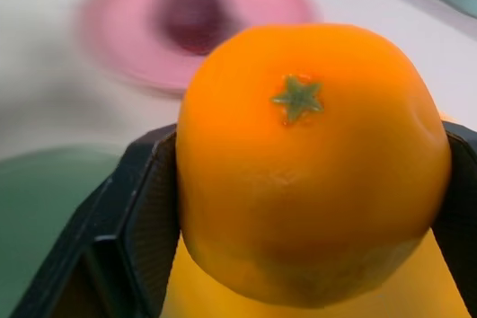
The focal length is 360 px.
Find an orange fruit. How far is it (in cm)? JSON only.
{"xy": [313, 151], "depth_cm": 6.5}
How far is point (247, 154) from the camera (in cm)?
6.6
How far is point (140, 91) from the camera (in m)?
0.253
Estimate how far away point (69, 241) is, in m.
0.058
